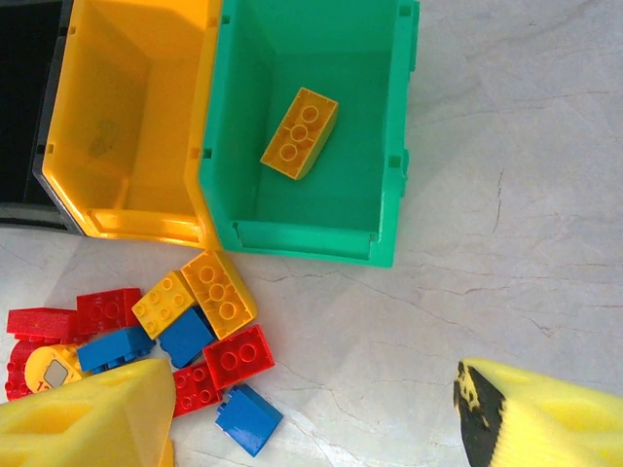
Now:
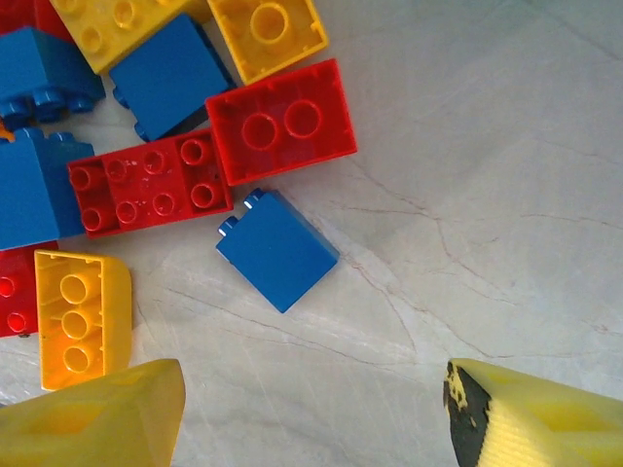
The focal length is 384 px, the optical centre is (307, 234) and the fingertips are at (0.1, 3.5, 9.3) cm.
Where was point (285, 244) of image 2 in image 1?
[250, 416]
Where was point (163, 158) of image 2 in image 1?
[184, 379]
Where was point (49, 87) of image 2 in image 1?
[131, 352]
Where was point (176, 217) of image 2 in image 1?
[193, 408]
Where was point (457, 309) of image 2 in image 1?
[352, 442]
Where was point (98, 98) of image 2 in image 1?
[152, 346]
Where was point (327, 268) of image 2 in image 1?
[273, 427]
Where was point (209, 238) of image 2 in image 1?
[212, 418]
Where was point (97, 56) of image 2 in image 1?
[153, 332]
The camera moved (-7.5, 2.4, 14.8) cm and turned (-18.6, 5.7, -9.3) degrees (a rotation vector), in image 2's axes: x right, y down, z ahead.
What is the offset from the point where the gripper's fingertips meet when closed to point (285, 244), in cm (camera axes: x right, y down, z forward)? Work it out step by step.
In image 1: (250, 416)
Lens distortion: small
Without the rotation = (250, 416) rotated by (18.6, -5.7, 9.3) degrees = (200, 269)
Parallax in x = 200 - 285 = -85 px
Pixels from centre = 200 - 307 = -107 px
Depth = (focal length × move right - pixels from centre × move ahead) / parallax = (384 × (-7.5) - (-107) × 14.8) / (-85) = (-2880 - (-1583.6)) / (-85) = -1296.4 / (-85) = 15.3 cm
Right of the camera = (x - centre x) × depth / focal length = (285 - 307) × 15.3 / 384 = -0.9 cm
Down from the camera = (y - centre y) × depth / focal length = (244 - 234) × 15.3 / 384 = 0.4 cm
From the fingertips = (right, down, depth) - fingertips = (-0.9, 0.4, 15.3) - (0.1, 3.5, 9.3) = (-1.0, -3.1, 6.0) cm
Between the fingers? no
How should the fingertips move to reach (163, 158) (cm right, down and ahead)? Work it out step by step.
In image 1: (184, 379)
Lens distortion: small
Without the rotation = (184, 379) rotated by (18.6, -5.7, 9.3) degrees = (137, 227)
Parallax in y = 227 - 158 = 69 px
Pixels from centre = 227 - 234 = -7 px
Depth = (focal length × move down - pixels from centre × move ahead) / parallax = (384 × 2.4 - (-7) × 14.8) / 69 = (921.6 - (-103.6)) / 69 = 1025.2 / 69 = 14.9 cm
Right of the camera = (x - centre x) × depth / focal length = (163 - 307) × 14.9 / 384 = -5.6 cm
Down from the camera = (y - centre y) × depth / focal length = (158 - 234) × 14.9 / 384 = -2.9 cm
From the fingertips = (right, down, depth) - fingertips = (-5.6, -2.9, 14.9) - (0.1, 3.5, 9.3) = (-5.7, -6.4, 5.6) cm
Between the fingers? no
